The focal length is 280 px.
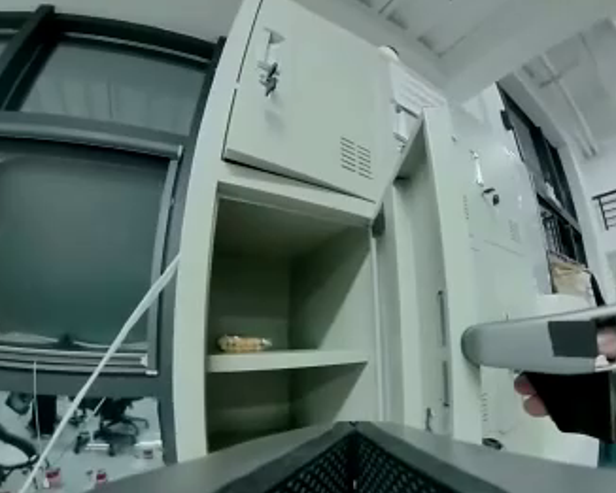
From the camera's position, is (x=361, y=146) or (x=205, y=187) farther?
(x=361, y=146)

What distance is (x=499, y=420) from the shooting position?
0.459 metres

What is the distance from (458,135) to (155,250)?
0.999m

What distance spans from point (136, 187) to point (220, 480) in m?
1.165

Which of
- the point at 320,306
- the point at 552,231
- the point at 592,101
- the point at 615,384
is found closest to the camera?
the point at 615,384

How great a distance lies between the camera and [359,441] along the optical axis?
0.088 meters

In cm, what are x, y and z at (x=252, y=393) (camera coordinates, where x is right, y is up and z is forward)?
(-15.0, -36.4, 66.0)

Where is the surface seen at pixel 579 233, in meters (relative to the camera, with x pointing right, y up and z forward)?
(4.372, 0.388, 3.446)

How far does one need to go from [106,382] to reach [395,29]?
6.971ft

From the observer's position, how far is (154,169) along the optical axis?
3.466 ft

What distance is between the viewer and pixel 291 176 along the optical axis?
1.336ft

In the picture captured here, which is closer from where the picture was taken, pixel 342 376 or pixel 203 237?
pixel 203 237

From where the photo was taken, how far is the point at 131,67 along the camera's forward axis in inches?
47.64

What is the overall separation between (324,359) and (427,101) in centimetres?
66.5

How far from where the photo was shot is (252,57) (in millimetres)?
420

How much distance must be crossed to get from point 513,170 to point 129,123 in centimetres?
150.9

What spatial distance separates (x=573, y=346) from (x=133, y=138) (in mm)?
1285

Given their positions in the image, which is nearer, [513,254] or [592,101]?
[513,254]

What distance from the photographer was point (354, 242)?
20.79 inches

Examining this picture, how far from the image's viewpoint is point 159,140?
1052 mm

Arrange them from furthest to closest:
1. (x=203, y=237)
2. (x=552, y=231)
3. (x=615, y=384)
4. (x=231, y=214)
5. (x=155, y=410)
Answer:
(x=552, y=231) > (x=155, y=410) > (x=231, y=214) > (x=203, y=237) > (x=615, y=384)

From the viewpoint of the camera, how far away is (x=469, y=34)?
1.406m

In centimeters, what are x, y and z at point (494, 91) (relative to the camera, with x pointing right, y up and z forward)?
(173.1, 159.5, 230.8)
